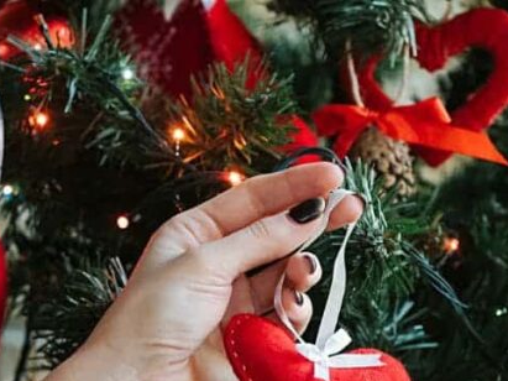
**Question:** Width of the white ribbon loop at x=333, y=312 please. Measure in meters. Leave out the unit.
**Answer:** 0.028

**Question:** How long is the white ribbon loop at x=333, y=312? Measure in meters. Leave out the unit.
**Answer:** 0.083

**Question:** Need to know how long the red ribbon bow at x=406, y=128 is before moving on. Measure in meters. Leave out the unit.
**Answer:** 0.095

